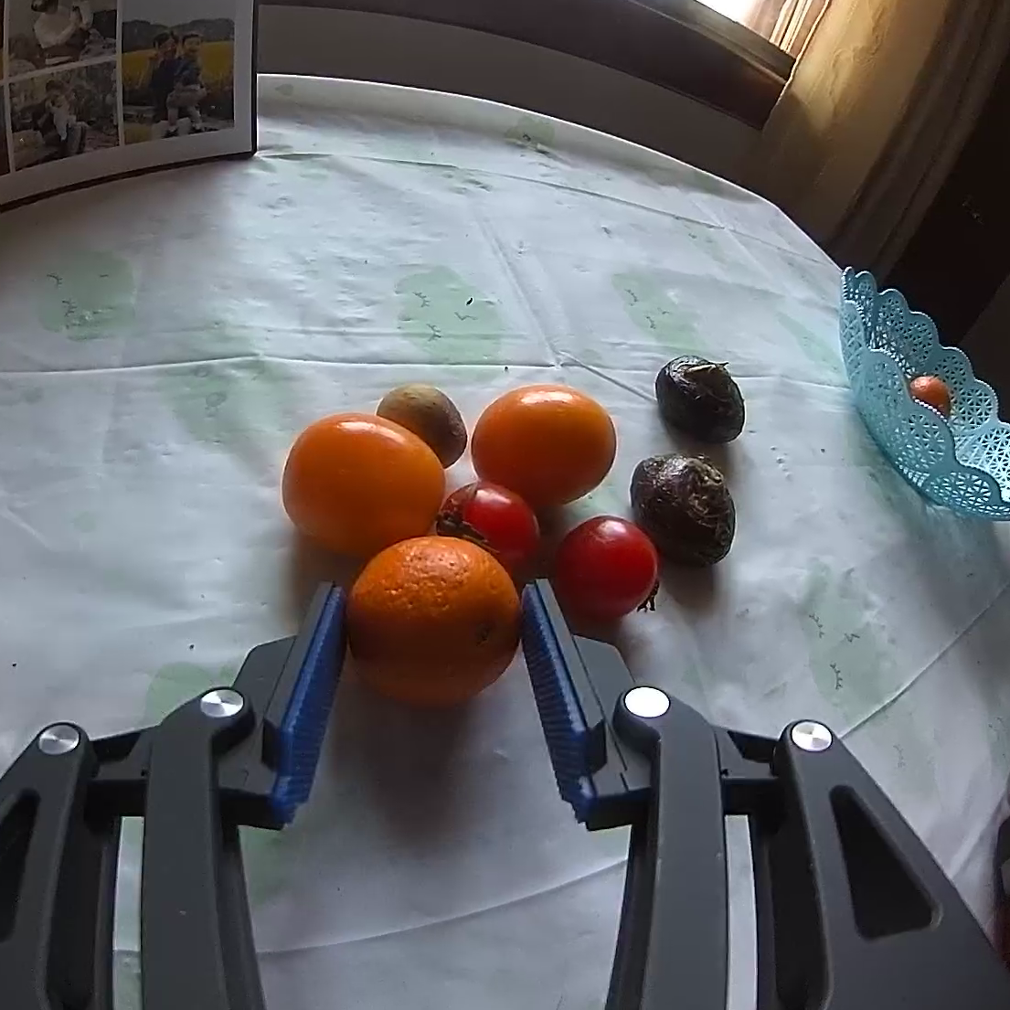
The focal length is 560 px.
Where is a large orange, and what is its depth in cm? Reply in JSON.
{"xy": [431, 606], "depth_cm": 10.8}
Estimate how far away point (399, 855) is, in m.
0.103
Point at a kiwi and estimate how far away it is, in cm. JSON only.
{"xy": [421, 408], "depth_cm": 16.1}
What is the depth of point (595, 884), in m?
0.105
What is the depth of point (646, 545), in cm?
14.6
